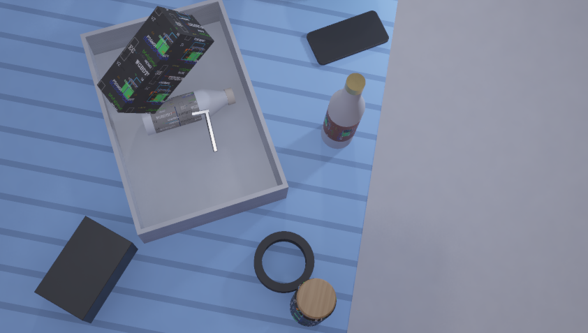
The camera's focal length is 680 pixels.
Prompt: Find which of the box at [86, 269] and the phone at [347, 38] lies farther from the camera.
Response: phone

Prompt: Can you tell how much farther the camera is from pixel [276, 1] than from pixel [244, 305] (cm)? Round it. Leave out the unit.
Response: 18

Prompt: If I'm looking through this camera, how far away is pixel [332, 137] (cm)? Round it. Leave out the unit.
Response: 120

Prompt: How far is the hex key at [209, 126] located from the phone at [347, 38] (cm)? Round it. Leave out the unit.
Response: 33

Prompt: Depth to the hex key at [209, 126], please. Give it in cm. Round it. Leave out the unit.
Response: 119

